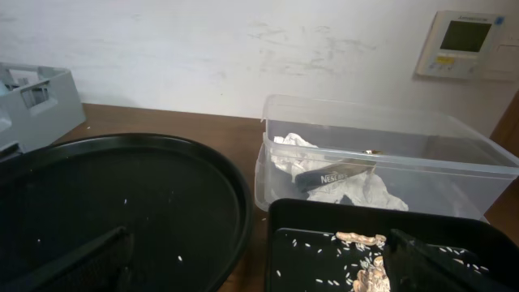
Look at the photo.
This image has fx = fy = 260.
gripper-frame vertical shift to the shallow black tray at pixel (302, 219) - down by 5.6 inches
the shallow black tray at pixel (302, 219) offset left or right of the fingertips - right by 2.1 inches
